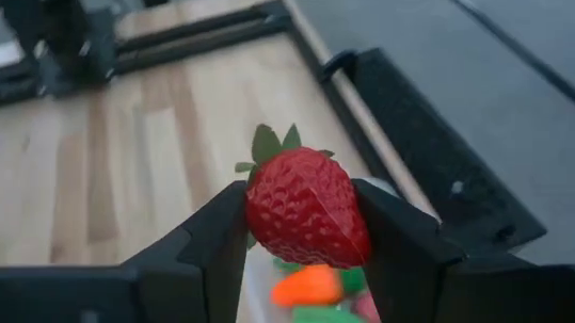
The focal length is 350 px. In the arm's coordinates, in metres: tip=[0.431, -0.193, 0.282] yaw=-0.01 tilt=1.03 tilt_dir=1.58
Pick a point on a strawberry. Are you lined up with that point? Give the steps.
Strawberry: at (303, 216)
Going straight down, the gripper lands at: (299, 192)
Offset right in the picture: about 0.000 m
Offset up in the picture: about -0.016 m
Picture right, in the arm's axes = (cos(yaw), sin(yaw)) = (cos(-0.01), sin(-0.01)) = (1.000, -0.010)
Picture up, in the arm's axes = (-sin(yaw), cos(yaw)) = (0.010, 1.000)
Move = offset right * picture right + offset up * picture up = 0.000 * (1.000, -0.010) + (-0.016) * (0.010, 1.000) = (0.000, -0.016) m
Target = tip + move = (0.431, -0.193) + (0.000, -0.016) = (0.431, -0.209) m
Length of the move = sqrt(0.000^2 + (-0.016)^2) = 0.016 m
Lined up (within 0.02 m)? 0.016 < 0.02, so yes
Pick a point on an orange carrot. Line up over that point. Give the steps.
Orange carrot: at (310, 287)
Going straight down, the gripper lands at: (299, 192)
Offset right in the picture: about 0.023 m
Offset up in the picture: about 0.037 m (measured parallel to the ground, though from here the point appears below the landing spot)
Picture right, in the arm's axes = (cos(yaw), sin(yaw)) = (cos(-0.01), sin(-0.01)) = (1.000, -0.010)
Picture up, in the arm's axes = (-sin(yaw), cos(yaw)) = (0.010, 1.000)
Move = offset right * picture right + offset up * picture up = 0.023 * (1.000, -0.010) + 0.037 * (0.010, 1.000) = (0.023, 0.037) m
Target = tip + move = (0.431, -0.193) + (0.023, 0.037) = (0.454, -0.156) m
Length of the move = sqrt(0.023^2 + 0.037^2) = 0.044 m
Lined up before the move (within 0.02 m)? 0.044 >= 0.02, so no
